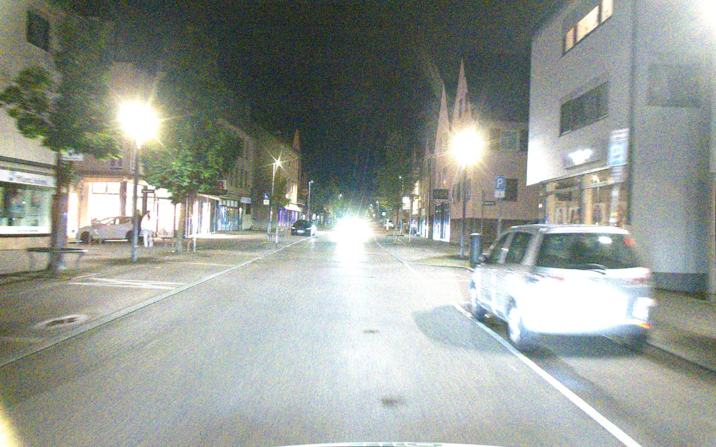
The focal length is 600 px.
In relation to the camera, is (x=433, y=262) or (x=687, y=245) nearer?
(x=687, y=245)

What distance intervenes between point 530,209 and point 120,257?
2420 centimetres

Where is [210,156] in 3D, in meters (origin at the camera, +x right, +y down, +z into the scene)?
(-6.04, -2.40, 23.77)

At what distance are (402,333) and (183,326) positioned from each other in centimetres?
317

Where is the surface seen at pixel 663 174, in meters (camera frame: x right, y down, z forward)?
(8.00, -1.17, 16.06)

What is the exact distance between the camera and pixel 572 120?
20816 mm

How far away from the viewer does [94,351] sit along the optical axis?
23.0 ft

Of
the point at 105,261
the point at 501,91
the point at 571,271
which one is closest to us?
the point at 571,271

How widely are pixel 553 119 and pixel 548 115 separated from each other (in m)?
0.60

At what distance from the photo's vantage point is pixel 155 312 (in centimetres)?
991

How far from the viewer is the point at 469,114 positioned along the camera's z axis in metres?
38.6

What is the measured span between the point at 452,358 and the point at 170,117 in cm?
1952

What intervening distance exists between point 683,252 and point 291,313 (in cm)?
1133

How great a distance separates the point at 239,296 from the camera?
12514 mm

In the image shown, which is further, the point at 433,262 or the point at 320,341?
the point at 433,262

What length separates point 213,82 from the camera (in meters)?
25.0

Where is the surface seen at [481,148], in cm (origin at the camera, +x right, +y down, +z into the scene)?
(717, -416, 3667)

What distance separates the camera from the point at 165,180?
23568mm

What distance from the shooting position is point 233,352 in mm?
7096

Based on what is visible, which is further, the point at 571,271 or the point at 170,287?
the point at 170,287

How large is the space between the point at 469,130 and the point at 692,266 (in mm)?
23503

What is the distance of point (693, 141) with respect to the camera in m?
16.0

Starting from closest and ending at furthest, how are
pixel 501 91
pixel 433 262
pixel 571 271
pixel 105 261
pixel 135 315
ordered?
pixel 571 271
pixel 135 315
pixel 105 261
pixel 433 262
pixel 501 91
